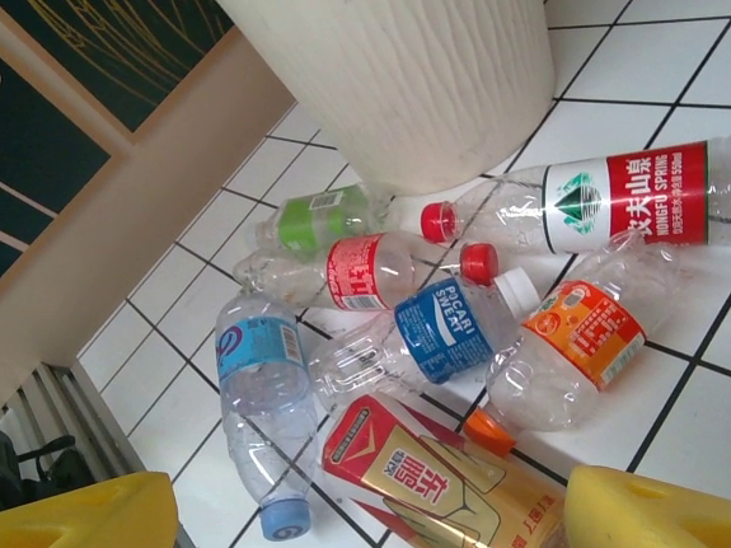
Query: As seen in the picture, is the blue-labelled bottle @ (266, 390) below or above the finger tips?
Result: above
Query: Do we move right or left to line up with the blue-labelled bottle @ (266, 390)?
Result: left
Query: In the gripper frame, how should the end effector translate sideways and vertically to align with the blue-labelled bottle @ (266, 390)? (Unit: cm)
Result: 6.8cm left; 13.8cm down
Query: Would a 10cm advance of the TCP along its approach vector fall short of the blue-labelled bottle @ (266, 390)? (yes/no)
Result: yes
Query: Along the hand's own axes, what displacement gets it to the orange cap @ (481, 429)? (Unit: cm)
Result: 7.0cm right; 12.2cm down; 16.5cm forward
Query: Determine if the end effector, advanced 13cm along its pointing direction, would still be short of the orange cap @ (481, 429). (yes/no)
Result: yes
